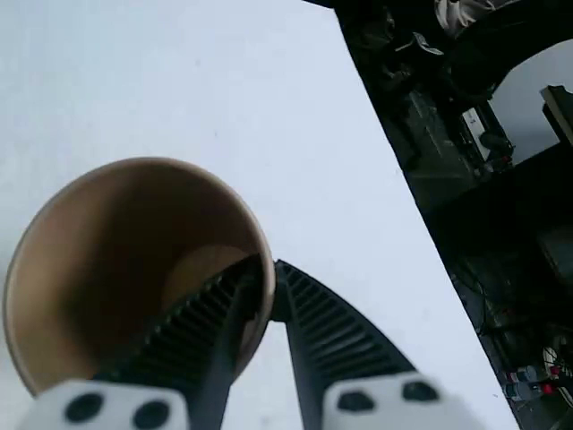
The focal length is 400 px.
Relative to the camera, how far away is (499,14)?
1.134 metres

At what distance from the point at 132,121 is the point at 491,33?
1.200 m

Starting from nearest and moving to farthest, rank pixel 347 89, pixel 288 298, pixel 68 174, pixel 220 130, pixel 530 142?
pixel 288 298 < pixel 68 174 < pixel 220 130 < pixel 347 89 < pixel 530 142

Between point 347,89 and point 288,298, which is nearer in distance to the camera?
point 288,298

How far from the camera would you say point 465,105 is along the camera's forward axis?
56.64 inches

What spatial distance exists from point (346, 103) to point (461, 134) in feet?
5.586

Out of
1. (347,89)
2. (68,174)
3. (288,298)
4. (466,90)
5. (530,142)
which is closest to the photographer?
(288,298)

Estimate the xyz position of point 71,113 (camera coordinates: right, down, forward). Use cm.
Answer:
(-16.7, -7.6, 30.4)

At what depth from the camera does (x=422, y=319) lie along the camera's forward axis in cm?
39.7

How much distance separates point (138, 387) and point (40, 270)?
0.280 ft

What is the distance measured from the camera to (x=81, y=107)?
0.311 m

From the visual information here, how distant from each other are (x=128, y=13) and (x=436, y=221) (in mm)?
1338

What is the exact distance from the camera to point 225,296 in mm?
111

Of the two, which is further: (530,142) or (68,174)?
(530,142)

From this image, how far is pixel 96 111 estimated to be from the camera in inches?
12.40

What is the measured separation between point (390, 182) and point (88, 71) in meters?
0.327

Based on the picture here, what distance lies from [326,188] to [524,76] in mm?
1789

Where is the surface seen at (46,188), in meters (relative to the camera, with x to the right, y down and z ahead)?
(-0.165, -0.018, 0.268)

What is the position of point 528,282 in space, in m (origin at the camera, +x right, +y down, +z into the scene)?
(0.916, 0.264, 1.590)

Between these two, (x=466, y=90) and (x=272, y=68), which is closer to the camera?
(x=272, y=68)

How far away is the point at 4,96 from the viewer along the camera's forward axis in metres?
0.282

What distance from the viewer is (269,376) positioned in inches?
11.35

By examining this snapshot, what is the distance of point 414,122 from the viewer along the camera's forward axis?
1922 mm
